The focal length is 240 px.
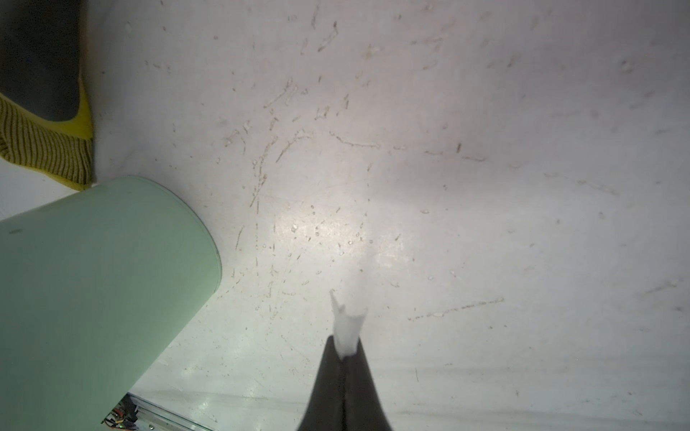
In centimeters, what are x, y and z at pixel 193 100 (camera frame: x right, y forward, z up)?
(-7.8, 12.8, 5.4)

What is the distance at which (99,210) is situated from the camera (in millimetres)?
129

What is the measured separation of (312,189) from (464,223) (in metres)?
0.079

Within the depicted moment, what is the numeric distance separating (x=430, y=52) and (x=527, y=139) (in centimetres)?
5.0

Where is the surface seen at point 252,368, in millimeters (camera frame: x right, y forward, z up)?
(-85, 234, -143)

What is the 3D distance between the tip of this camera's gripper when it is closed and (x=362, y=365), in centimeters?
2.1

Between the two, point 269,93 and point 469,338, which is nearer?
point 269,93

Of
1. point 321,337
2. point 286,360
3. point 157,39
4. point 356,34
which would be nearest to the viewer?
point 356,34

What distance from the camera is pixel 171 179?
0.156 meters

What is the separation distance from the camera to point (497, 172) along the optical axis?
0.344 ft

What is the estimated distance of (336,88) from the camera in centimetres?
10.7

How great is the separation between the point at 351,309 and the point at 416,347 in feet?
0.163

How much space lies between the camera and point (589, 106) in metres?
0.088

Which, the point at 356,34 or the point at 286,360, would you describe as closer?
the point at 356,34

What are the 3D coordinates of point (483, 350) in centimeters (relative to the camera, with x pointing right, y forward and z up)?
(8.8, 14.9, -8.1)

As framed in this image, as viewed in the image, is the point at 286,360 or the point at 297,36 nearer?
the point at 297,36

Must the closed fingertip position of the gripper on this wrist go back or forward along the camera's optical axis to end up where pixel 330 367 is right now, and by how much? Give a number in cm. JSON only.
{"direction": "back", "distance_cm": 2.0}

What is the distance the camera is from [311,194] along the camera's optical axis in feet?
0.437

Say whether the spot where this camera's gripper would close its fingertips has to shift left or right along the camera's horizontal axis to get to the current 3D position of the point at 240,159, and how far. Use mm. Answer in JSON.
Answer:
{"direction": "left", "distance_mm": 57}

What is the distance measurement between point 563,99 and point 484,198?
0.043 m

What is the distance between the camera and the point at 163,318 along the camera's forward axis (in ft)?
0.457

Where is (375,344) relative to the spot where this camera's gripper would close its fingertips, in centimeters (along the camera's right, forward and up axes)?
(2.4, 7.7, -3.8)

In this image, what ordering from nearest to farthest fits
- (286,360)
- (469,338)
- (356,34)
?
(356,34) < (469,338) < (286,360)

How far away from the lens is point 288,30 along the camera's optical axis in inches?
4.02

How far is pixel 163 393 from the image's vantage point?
12.86 inches

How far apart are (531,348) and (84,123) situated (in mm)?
294

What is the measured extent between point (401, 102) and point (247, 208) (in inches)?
4.11
